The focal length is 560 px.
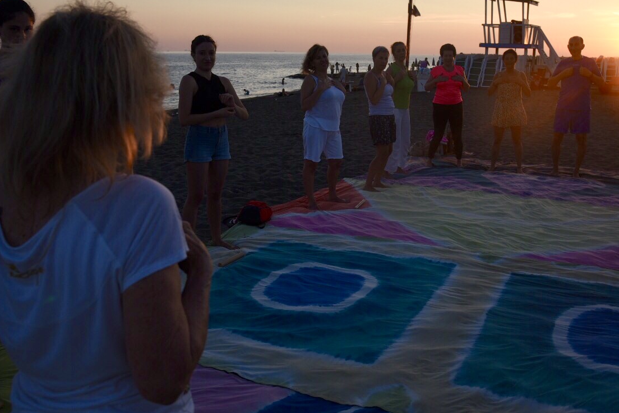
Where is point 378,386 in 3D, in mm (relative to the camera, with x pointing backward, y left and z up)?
(-3096, -375, -968)

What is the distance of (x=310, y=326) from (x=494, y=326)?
1215 millimetres

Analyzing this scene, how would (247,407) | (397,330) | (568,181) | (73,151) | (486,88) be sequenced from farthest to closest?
(486,88), (568,181), (397,330), (247,407), (73,151)

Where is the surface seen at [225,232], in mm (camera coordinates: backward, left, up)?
(-5852, 846, -253)

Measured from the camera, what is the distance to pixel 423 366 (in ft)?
10.8

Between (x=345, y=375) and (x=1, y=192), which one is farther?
(x=345, y=375)

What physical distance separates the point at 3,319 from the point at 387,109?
627cm

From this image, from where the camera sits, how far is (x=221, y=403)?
305cm

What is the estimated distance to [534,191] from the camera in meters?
7.26

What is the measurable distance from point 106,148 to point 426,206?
18.6 ft

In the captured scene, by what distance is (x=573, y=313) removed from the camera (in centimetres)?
388

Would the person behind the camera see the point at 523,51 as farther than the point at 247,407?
Yes

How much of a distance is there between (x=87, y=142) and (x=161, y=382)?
509 mm

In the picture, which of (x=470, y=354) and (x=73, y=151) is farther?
(x=470, y=354)

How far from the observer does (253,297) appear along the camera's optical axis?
429 centimetres

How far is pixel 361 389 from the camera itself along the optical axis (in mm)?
3082

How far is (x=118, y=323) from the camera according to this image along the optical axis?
1189 mm

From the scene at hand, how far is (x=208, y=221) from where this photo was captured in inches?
230

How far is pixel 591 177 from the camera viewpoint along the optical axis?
806 centimetres

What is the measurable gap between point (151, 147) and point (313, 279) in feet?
11.0

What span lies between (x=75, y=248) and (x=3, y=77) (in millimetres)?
519

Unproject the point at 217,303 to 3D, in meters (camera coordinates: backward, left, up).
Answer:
(-4.22, 0.67, -0.70)

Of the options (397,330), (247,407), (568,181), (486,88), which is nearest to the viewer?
(247,407)
